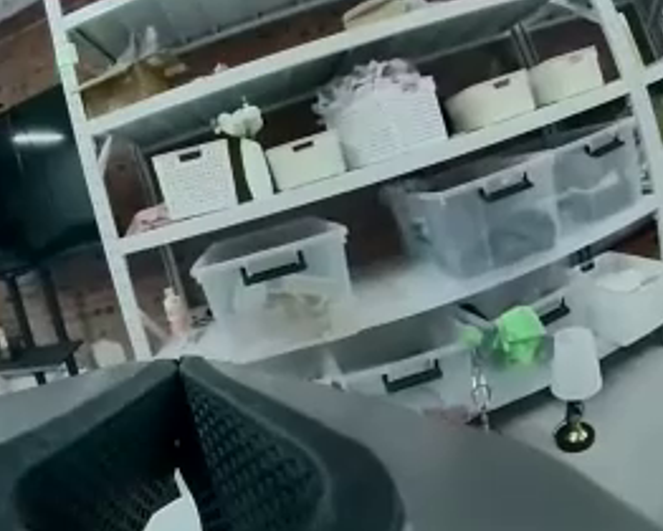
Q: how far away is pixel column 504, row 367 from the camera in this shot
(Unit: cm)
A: The depth is 129.1 centimetres.
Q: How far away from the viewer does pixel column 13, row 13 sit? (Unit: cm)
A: Roughly 134.1 centimetres from the viewpoint.
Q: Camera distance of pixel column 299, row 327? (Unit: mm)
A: Close to 1105 millimetres.
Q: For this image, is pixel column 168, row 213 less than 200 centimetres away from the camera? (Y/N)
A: Y
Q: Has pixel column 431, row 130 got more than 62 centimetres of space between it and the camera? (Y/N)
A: Y
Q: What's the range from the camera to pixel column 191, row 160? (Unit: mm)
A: Maybe 1112 millimetres.
